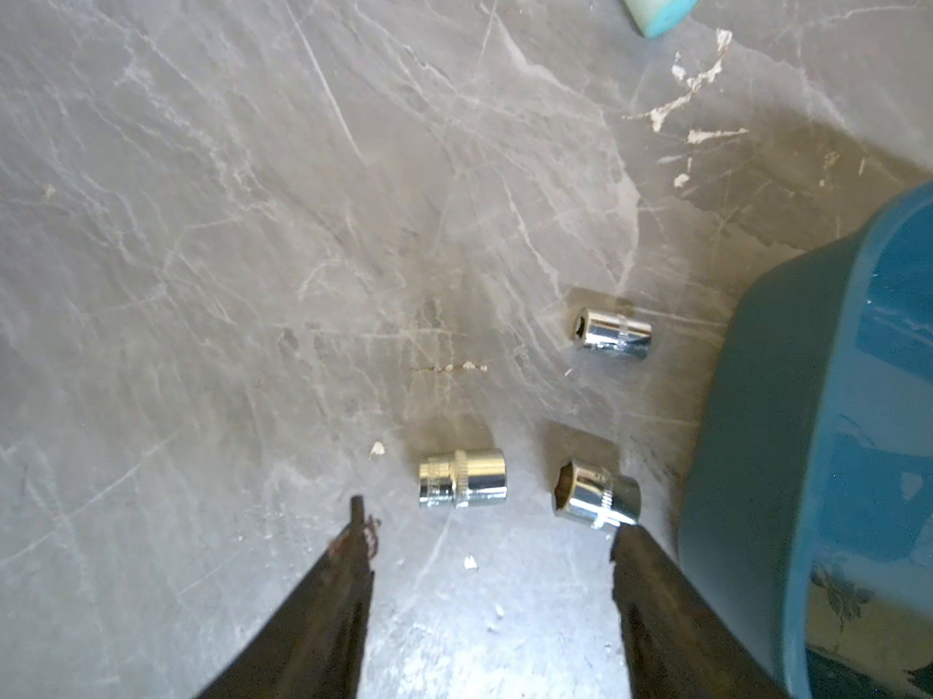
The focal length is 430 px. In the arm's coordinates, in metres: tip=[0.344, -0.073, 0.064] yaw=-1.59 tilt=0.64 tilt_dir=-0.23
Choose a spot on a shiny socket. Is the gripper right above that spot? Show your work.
Shiny socket: pixel (461, 476)
Where the gripper would land: (464, 491)
Offset right in the image ≈ -0.002 m
Offset up in the image ≈ 0.004 m
Image right, in the arm's axes = (cos(yaw), sin(yaw)) = (cos(-1.59), sin(-1.59)) = (-0.019, -1.000)
Image up, in the arm's axes = (-sin(yaw), cos(yaw)) = (1.000, -0.019)
Move = offset right × image right + offset up × image up = -0.002 × (-0.019, -1.000) + 0.004 × (1.000, -0.019) = (0.004, 0.002) m
New position = tip + move = (0.344, -0.073) + (0.004, 0.002) = (0.348, -0.071) m
Length of the move = √(0.004² + 0.002²) = 0.004 m
Lined up (within 0.02 m)? 0.004 < 0.02, so yes
